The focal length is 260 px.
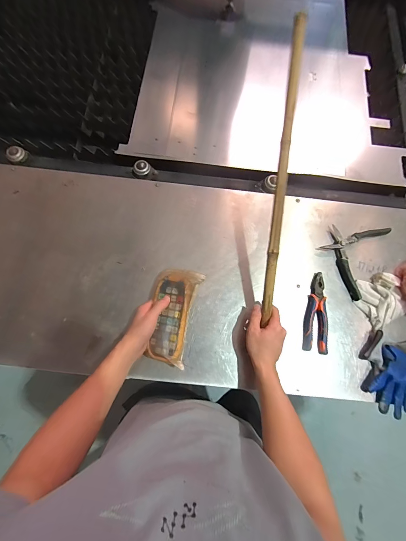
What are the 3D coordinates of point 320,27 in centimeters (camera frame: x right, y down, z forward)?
(38.4, -79.2, 85.2)

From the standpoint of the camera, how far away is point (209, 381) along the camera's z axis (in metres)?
0.595

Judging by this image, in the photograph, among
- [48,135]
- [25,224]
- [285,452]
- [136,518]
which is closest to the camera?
[136,518]

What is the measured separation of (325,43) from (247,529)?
119.1 centimetres

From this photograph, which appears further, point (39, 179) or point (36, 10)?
point (36, 10)

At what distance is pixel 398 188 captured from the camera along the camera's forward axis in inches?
29.71

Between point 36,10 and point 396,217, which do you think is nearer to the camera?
point 396,217

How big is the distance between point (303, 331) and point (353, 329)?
124 mm

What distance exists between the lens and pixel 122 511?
235 millimetres

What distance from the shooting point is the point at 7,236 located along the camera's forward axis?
2.158ft

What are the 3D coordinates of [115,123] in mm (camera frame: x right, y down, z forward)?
(-254, -427, 759)

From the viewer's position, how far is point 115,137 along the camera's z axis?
750 millimetres

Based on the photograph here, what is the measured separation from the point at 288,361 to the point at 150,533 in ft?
1.567

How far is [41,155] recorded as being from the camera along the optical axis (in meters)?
0.734

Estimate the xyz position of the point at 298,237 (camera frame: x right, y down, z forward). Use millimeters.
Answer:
(258, -91, 708)

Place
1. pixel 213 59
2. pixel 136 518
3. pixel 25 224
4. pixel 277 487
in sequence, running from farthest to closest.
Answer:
pixel 213 59 > pixel 25 224 > pixel 277 487 > pixel 136 518

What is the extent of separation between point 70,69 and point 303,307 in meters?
0.961

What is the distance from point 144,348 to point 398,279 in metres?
0.629

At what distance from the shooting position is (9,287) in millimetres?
632

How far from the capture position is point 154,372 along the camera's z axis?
0.593 meters

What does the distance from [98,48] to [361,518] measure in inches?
84.62

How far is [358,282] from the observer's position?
25.97 inches
